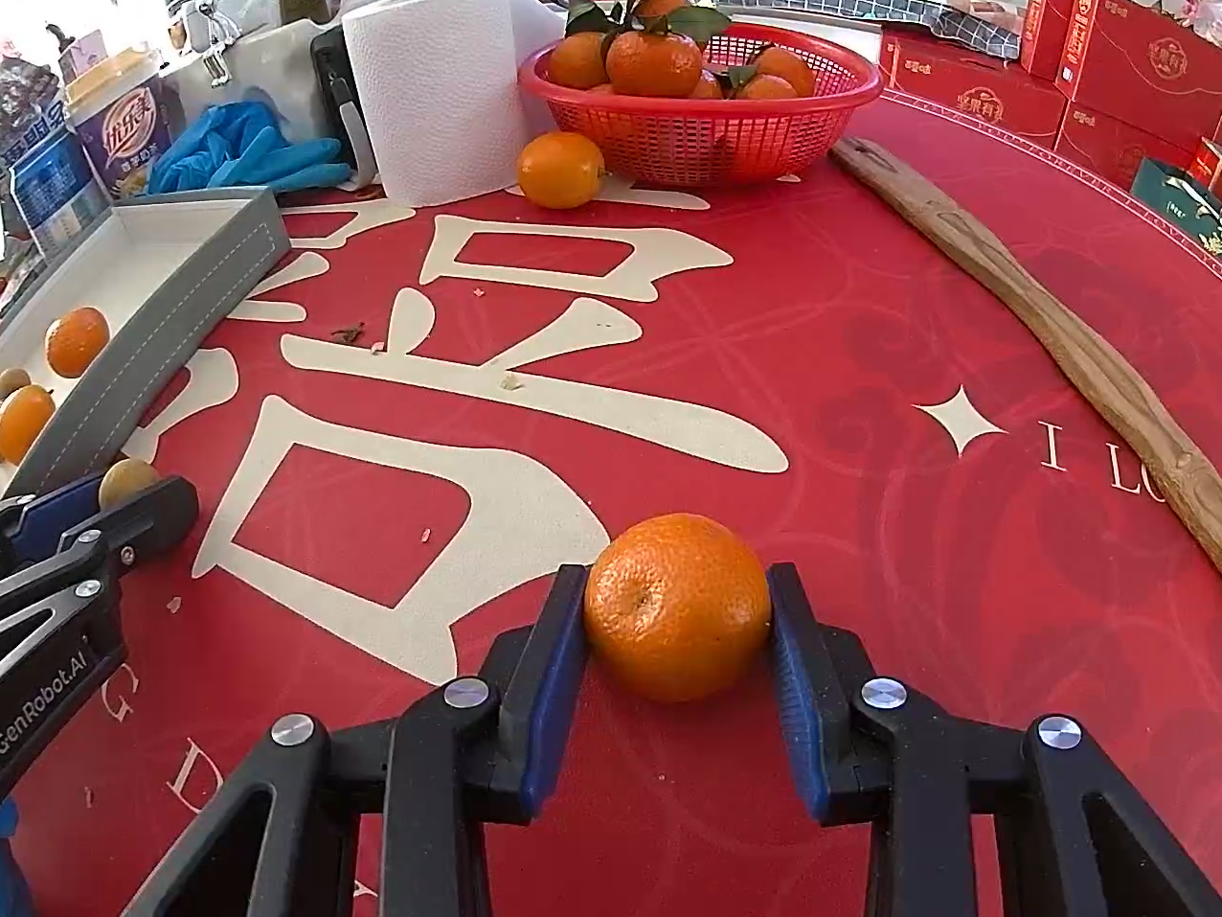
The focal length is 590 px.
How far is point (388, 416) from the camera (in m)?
0.162
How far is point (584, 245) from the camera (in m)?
0.217
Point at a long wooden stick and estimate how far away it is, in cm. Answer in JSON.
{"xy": [1105, 370], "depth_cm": 16.5}
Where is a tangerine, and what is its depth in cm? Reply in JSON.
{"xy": [679, 624], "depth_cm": 9.5}
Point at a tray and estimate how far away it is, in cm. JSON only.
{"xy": [186, 312], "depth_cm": 17.5}
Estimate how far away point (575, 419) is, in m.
0.162
